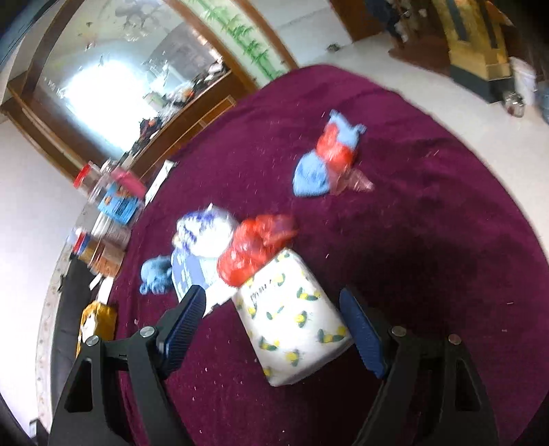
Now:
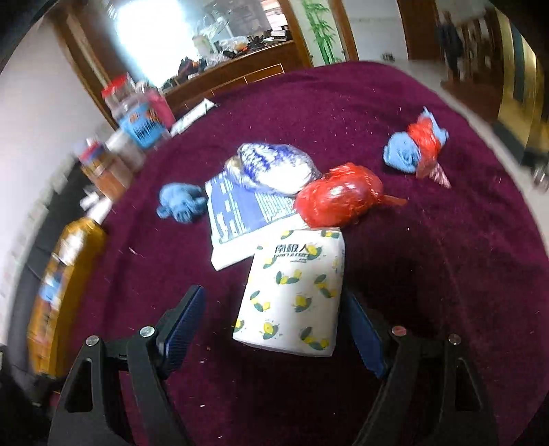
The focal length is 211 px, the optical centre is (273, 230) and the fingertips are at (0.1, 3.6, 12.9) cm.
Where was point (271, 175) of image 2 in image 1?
[199, 246]
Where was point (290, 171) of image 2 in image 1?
[214, 236]
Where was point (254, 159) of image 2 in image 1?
[185, 235]
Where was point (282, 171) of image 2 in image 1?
[207, 237]
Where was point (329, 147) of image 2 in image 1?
[259, 189]
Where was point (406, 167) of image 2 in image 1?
[318, 190]
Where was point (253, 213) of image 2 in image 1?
[199, 278]
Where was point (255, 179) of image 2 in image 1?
[190, 252]
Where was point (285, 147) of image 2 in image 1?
[210, 212]
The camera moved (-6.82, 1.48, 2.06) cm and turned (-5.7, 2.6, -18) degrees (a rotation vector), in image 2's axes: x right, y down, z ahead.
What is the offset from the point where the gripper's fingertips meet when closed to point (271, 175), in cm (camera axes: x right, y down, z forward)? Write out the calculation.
Match in image 1: (199, 246)
Lens distortion: small
With the camera's turn undone = (199, 246) rotated by (5.7, -2.6, 18) degrees = (190, 200)
Disparity in x = 190 − 271 = -81 px
Pixels from centre = 190 − 273 = -83 px
Depth = (focal length × move right − pixels from centre × move ahead) ÷ disparity = (211 × (-6.82) − (-83) × 2.06) ÷ (-81) = (-1439.02 − (-170.98)) ÷ (-81) = -1268.04 ÷ (-81) = 15.7 cm
Right of the camera = (x − centre x) × depth ÷ focal length = (271 − 273) × 15.7 ÷ 211 = -0.1 cm
Down from the camera = (y − centre y) × depth ÷ focal length = (175 − 230) × 15.7 ÷ 211 = -4.1 cm
From the fingertips = (right, down, depth) − fingertips = (-0.1, -4.1, 15.7) − (0.1, 3.6, 12.9) = (-0.2, -7.7, 2.8) cm
Between the fingers? no
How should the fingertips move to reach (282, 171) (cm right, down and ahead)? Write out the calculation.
Match in image 1: (207, 237)
Lens distortion: small
With the camera's turn undone = (207, 237) rotated by (5.7, -2.6, 18) degrees = (200, 194)
Disparity in x = 200 − 282 = -82 px
Pixels from centre = 200 − 273 = -73 px
Depth = (focal length × move right − pixels from centre × move ahead) ÷ disparity = (211 × (-6.82) − (-73) × 2.06) ÷ (-82) = (-1439.02 − (-150.38)) ÷ (-82) = -1288.64 ÷ (-82) = 15.7 cm
Right of the camera ≈ 0.7 cm
Down from the camera ≈ -4.6 cm
From the fingertips = (right, down, depth) − fingertips = (0.7, -4.6, 15.7) − (0.1, 3.6, 12.9) = (0.6, -8.2, 2.8) cm
Between the fingers? no
